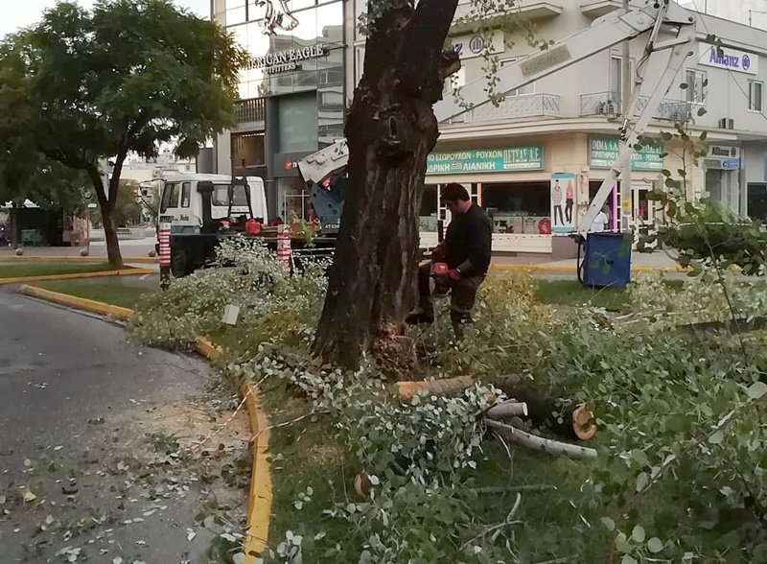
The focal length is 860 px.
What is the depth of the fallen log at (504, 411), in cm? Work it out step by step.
Opposite edges: (485, 413), (528, 408)
Physical span ≈ 25.6 cm
Span in the image = √((528 - 485)² + (413 - 408)²) = 43 px
Distance = focal length · physical span / span in the image = 860 · 25.6 / 43 = 512.0 cm
